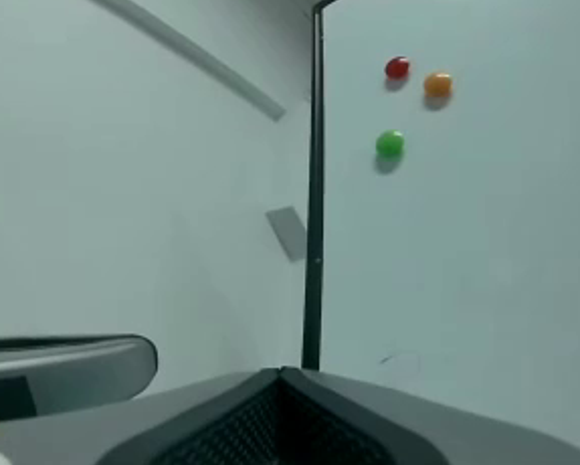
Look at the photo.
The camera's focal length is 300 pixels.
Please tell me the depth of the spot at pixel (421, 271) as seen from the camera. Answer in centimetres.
about 24.1 cm
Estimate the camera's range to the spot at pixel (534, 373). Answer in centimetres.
about 16.6 cm
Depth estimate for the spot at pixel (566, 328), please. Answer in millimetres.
about 159 mm
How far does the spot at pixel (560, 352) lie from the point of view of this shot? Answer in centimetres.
about 15.8 cm
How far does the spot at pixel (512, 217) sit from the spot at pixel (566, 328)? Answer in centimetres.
about 9.0 cm
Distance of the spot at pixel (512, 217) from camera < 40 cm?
yes
